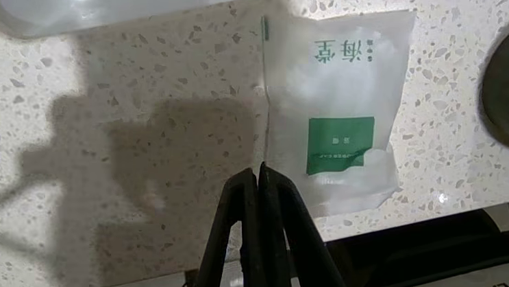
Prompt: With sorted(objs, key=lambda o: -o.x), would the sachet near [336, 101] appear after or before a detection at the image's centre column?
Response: before

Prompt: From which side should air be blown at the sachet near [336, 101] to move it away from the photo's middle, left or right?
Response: left

